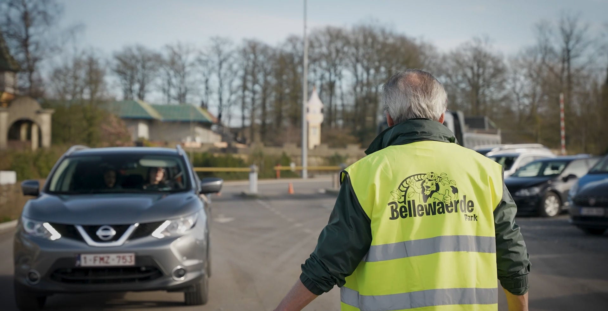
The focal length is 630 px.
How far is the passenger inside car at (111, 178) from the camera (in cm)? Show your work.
Edges: (110, 168), (110, 188)
Actual size ≈ 22.8 cm
Apparent size = 188 − 168 = 20 px
Depth = focal length × actual size / apparent size = 630 × 22.8 / 20 = 718.2 cm
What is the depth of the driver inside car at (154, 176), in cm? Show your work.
Edges: (145, 184), (167, 184)
Actual size ≈ 26.4 cm
Apparent size = 167 − 145 = 22 px
Depth = focal length × actual size / apparent size = 630 × 26.4 / 22 = 756.0 cm
